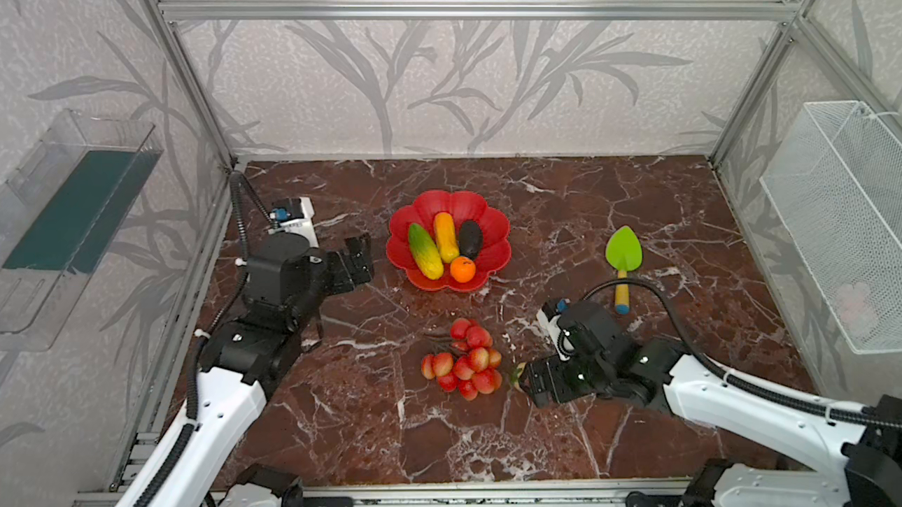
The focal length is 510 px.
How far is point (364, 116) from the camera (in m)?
1.187
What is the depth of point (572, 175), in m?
1.210
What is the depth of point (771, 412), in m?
0.499
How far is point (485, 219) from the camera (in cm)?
107.5
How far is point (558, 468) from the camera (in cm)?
81.1
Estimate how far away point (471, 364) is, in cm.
83.5
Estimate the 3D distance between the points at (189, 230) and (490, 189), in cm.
67.4
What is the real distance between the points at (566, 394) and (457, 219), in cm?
45.7
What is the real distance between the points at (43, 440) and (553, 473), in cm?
74.2
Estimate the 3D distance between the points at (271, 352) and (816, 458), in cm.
52.8
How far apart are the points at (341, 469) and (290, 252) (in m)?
0.432
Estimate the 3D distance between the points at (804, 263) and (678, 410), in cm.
40.6
